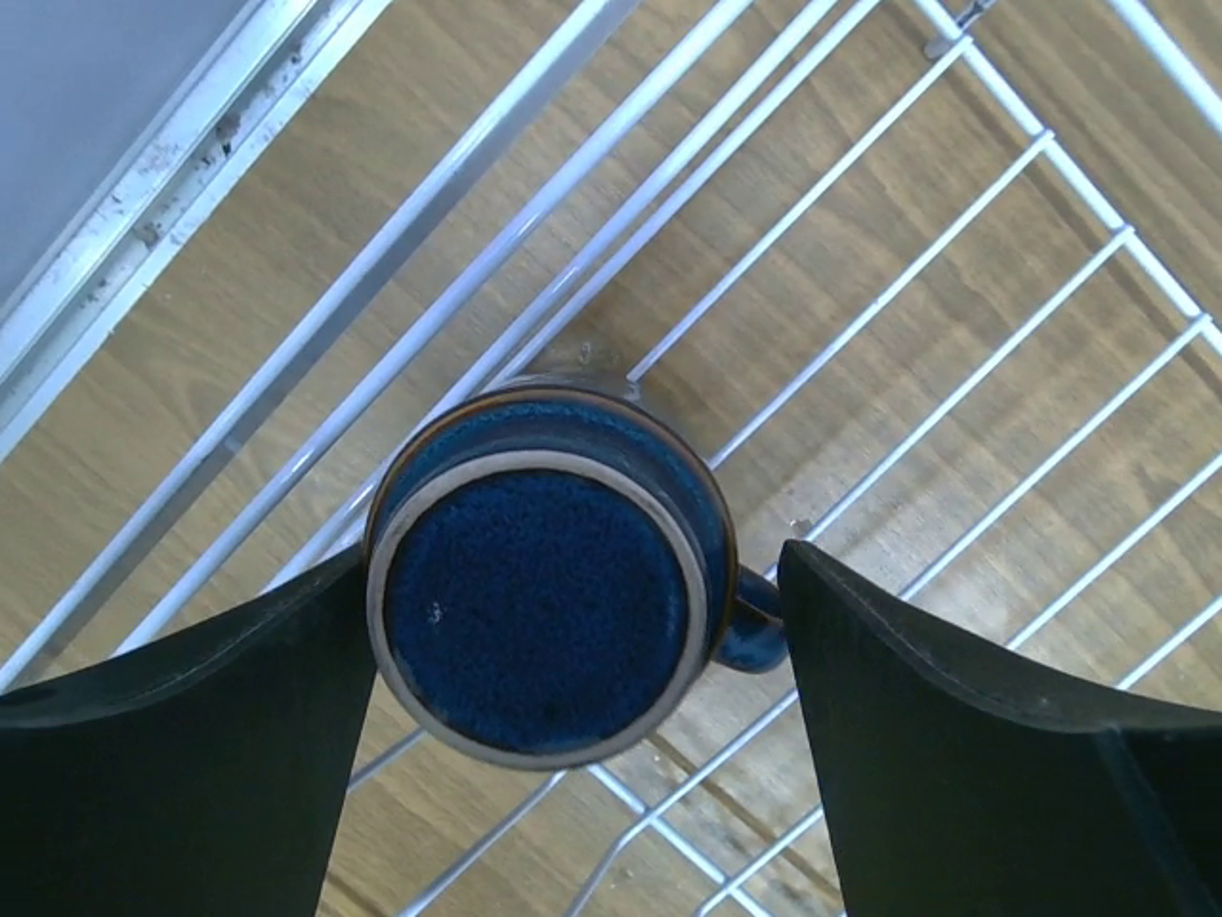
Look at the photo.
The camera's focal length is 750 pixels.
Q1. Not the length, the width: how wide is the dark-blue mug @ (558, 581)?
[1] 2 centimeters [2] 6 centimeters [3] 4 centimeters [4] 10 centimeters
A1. 2

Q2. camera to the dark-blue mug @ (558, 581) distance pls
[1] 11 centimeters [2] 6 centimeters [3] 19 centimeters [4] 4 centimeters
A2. 1

